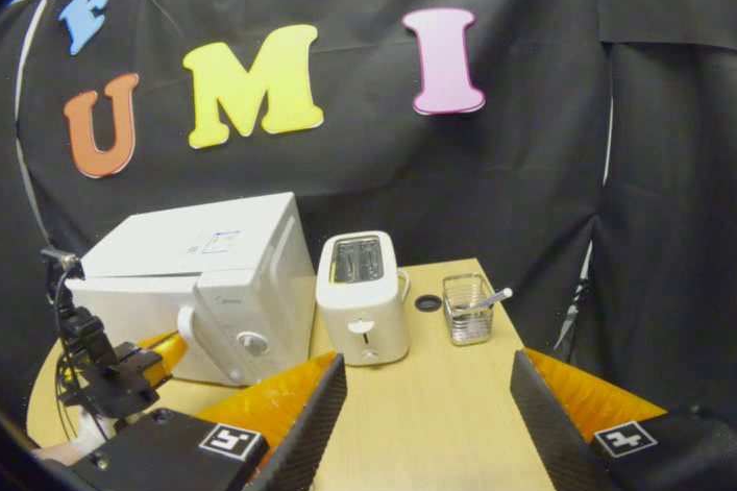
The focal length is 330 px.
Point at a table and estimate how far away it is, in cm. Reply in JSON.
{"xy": [422, 450], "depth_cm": 34.5}
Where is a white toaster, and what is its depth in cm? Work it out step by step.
Position in the image: (363, 296)
Edges: (316, 301), (405, 297)
Size in the image = sqrt((405 - 316)^2 + (301 - 297)^2) = 89 px
True size: about 12.5 cm
Distance = focal length * true size / size in the image = 330 * 12.5 / 89 = 46.3 cm
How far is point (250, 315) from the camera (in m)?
0.362
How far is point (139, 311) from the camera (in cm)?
33.8
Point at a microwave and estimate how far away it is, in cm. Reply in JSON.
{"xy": [204, 284], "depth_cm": 33.6}
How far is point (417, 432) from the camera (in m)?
0.376
